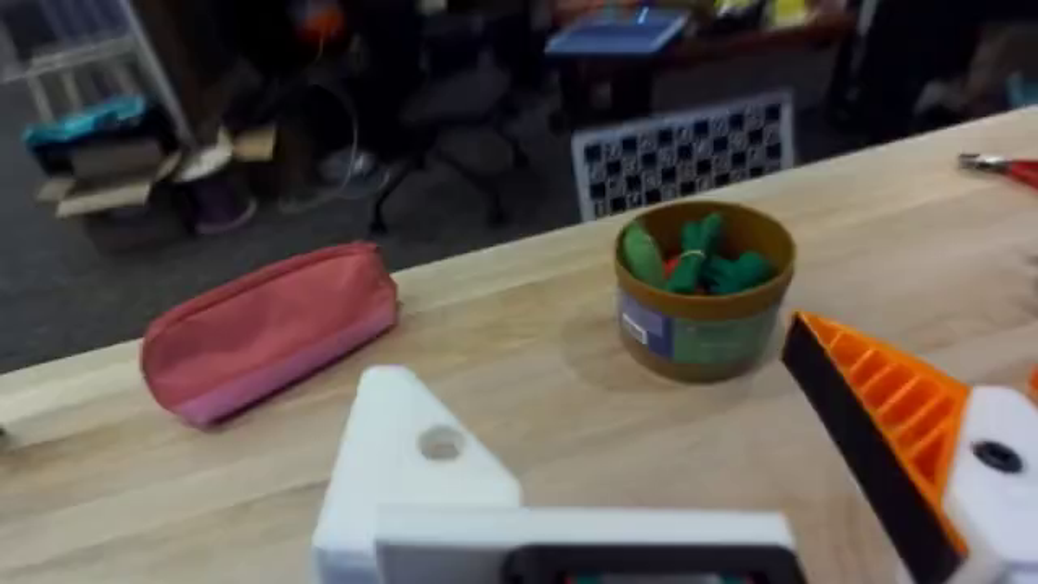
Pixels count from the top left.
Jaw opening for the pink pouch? 0.112 m
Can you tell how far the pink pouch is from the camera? Looks like 0.553 m.
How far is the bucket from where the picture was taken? Approximately 0.443 m.
